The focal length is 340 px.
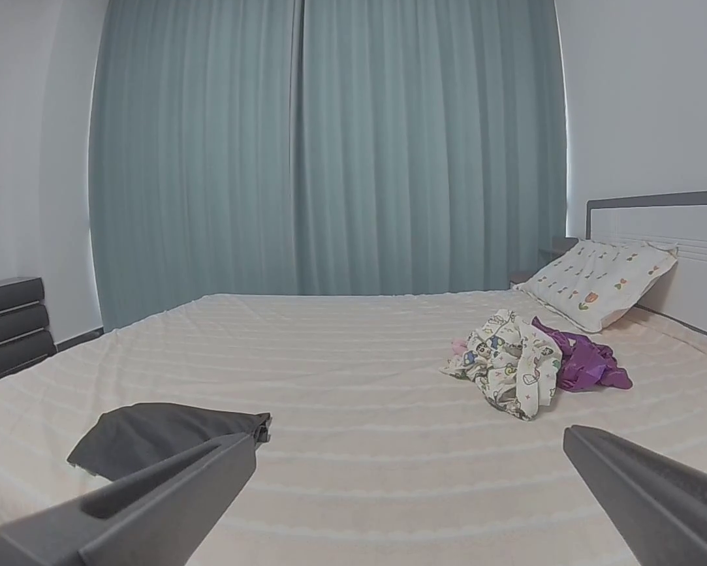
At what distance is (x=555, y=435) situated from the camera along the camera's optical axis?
481mm

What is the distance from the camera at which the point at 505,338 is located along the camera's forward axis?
0.699 metres

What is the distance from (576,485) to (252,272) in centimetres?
202.4

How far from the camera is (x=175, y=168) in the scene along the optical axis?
2090mm

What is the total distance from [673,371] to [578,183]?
4.308 feet

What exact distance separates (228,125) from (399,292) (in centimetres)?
149.8

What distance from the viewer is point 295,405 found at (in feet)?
2.217

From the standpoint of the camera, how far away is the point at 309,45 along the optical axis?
1801 mm

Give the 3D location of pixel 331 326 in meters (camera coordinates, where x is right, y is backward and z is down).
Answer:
(-0.078, -1.209, 0.153)

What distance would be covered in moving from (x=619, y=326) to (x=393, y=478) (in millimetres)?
918

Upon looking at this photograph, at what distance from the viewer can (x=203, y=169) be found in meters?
2.059

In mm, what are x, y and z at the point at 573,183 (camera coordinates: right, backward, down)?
(1214, -1593, -555)

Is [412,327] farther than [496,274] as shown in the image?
No

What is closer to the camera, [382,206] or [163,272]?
[382,206]

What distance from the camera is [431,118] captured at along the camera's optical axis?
69.74 inches

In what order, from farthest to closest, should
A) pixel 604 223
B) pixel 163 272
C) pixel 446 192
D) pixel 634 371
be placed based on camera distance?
pixel 163 272 → pixel 446 192 → pixel 604 223 → pixel 634 371

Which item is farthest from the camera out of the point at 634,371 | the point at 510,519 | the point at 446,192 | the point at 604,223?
the point at 446,192

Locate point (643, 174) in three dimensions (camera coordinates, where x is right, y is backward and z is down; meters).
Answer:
(1.109, -0.981, -0.416)

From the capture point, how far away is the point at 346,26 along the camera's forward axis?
5.742ft

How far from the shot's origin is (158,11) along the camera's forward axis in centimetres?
190.4

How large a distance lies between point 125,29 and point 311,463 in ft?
10.337

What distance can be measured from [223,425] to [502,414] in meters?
0.508
